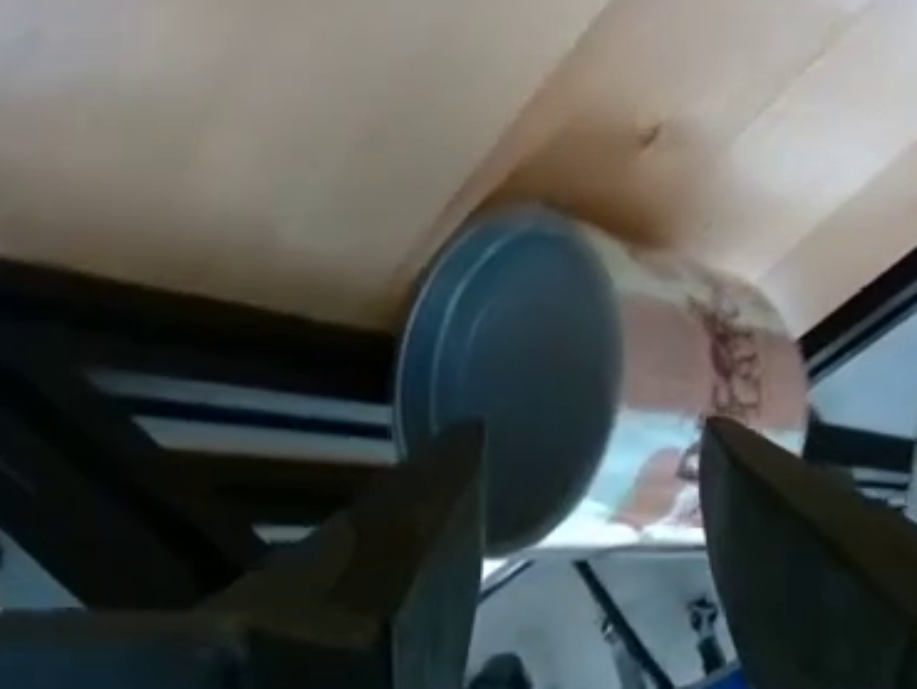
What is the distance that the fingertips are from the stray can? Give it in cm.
3.5
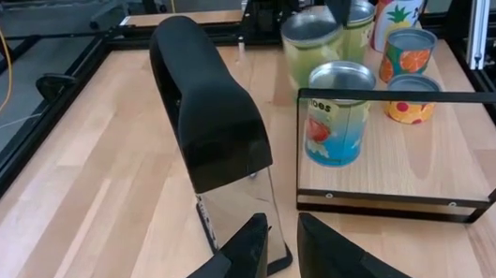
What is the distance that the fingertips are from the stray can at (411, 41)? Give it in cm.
41.4
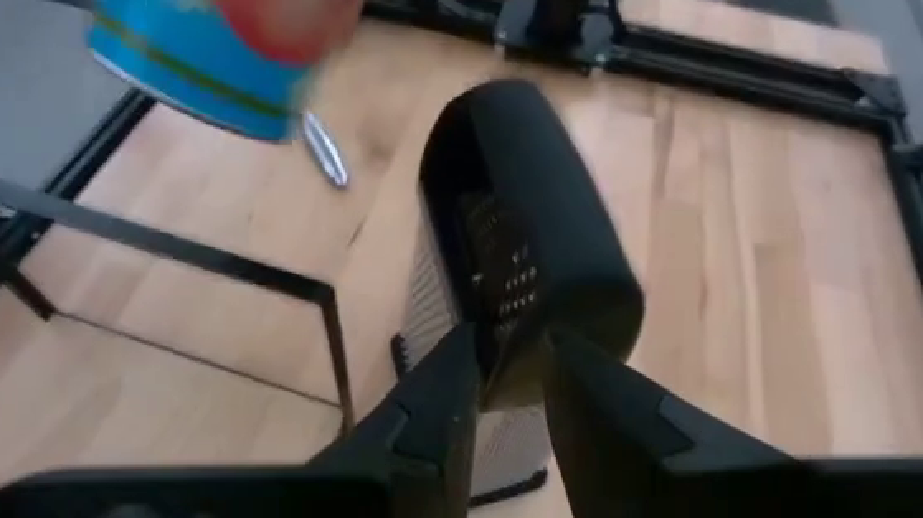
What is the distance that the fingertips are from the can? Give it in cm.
13.3
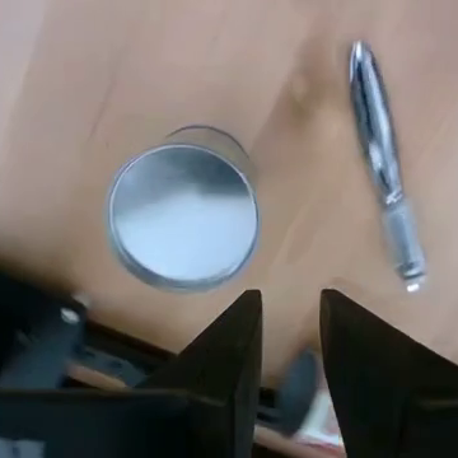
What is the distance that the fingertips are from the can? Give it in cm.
8.5
